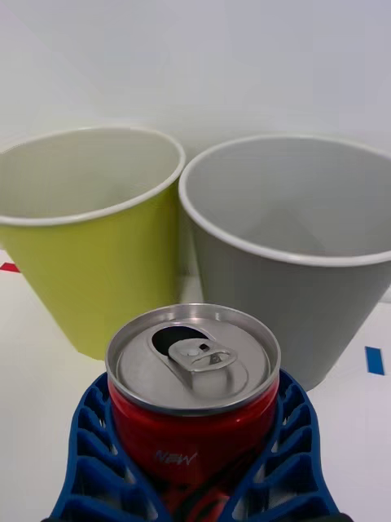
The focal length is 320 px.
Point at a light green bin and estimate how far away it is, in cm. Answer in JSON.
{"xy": [77, 236], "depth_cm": 24.8}
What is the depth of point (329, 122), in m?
0.32
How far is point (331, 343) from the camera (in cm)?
28.6
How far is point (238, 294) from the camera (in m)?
0.25
